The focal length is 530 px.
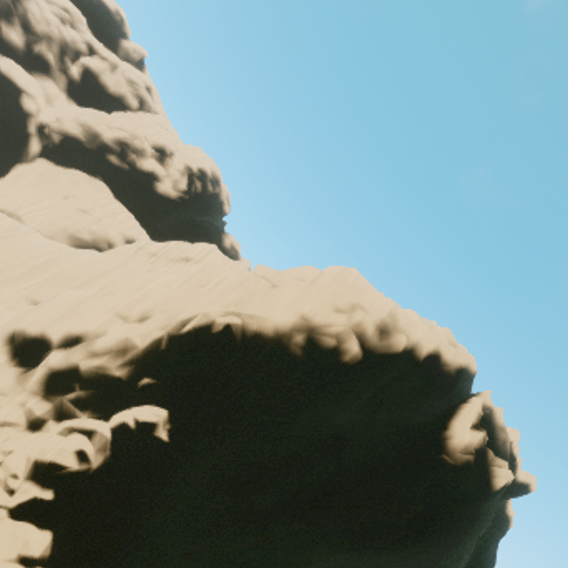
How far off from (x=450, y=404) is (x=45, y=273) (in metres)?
26.4

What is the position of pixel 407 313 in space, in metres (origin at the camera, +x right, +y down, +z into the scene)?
(6.09, 1.30, 26.97)

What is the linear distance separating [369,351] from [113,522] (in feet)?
37.7

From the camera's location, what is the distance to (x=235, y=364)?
20.6 m

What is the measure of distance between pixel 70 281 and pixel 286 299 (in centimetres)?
1923

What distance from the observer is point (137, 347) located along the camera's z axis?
2096cm

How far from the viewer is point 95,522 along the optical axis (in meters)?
19.5

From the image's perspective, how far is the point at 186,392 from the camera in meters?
20.0

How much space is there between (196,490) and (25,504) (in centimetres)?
581

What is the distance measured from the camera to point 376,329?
23157 millimetres

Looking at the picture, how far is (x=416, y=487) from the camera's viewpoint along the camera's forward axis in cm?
2253

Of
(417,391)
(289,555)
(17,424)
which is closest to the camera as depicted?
(17,424)

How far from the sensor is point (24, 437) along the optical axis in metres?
20.6

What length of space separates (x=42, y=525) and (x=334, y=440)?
11.3 metres

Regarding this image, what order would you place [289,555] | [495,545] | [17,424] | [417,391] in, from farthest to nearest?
[495,545] > [417,391] > [289,555] > [17,424]

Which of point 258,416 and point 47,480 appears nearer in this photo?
point 47,480

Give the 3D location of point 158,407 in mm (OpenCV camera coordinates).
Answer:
(-4583, 4377, 19819)

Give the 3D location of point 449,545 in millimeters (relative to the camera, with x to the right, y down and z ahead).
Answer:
(6643, 10421, 23302)

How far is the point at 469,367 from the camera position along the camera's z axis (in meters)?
26.4

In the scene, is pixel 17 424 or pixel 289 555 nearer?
pixel 17 424

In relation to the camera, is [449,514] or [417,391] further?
[417,391]

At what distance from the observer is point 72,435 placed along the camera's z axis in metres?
20.1

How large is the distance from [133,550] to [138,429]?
463cm
